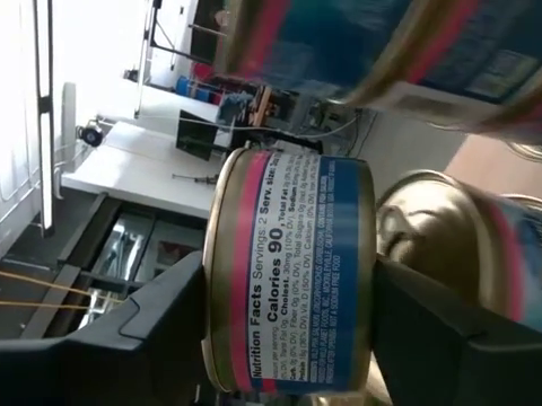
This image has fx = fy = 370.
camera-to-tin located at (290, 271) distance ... 90mm
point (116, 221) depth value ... 4380mm
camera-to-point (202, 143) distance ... 3269mm
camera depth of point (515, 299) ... 97mm
